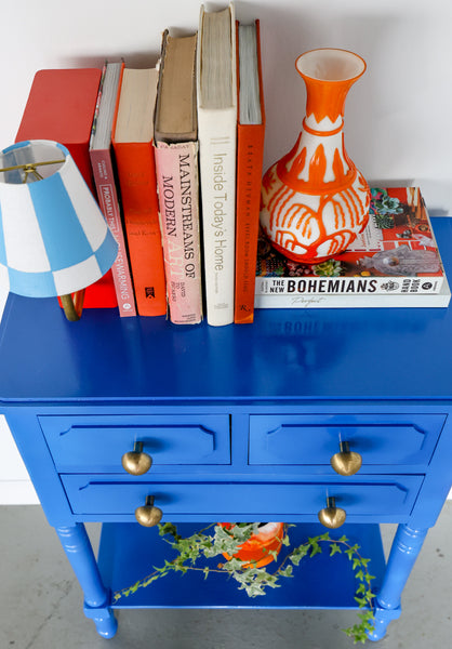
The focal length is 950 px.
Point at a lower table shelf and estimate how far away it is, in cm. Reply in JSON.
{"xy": [224, 591], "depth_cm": 160.1}
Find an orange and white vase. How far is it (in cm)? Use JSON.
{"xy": [317, 170], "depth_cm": 114.1}
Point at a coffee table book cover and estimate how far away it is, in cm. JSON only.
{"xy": [368, 256], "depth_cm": 122.0}
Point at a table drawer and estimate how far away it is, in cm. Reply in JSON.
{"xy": [243, 498], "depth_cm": 128.3}
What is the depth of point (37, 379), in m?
1.153
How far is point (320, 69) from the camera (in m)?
1.139
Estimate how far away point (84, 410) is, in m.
1.141
